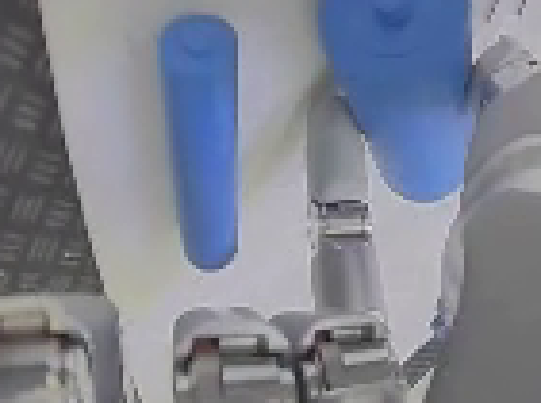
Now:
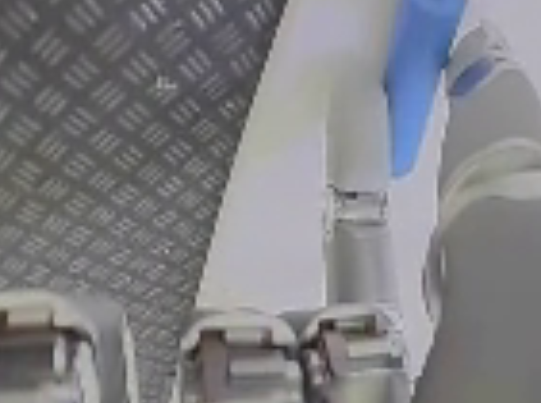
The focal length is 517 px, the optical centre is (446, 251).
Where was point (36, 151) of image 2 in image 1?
out of view
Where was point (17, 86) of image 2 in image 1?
out of view
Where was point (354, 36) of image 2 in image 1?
[161, 129]
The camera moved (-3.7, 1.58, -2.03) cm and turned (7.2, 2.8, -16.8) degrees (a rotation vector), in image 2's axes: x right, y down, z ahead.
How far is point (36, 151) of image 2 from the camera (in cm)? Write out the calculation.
In image 1: out of view, so can't triangulate
Estimated depth ≈ 9.4 cm
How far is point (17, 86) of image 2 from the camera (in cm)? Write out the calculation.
In image 1: out of view, so can't triangulate
Estimated depth ≈ 8.1 cm
